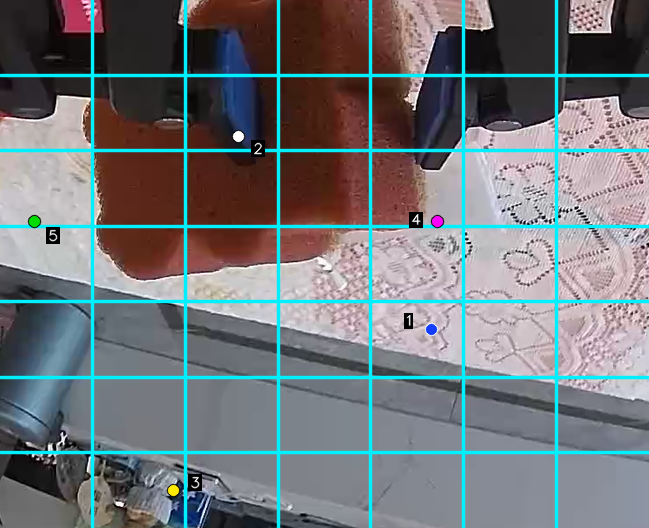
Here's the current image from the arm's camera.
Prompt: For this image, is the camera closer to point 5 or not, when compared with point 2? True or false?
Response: False.

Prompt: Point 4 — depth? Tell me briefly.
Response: 43.1 centimetres, roughly.

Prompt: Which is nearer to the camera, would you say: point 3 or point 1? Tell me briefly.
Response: Point 1 is closer.

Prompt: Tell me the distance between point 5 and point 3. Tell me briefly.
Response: About 142.9 centimetres, straight-line.

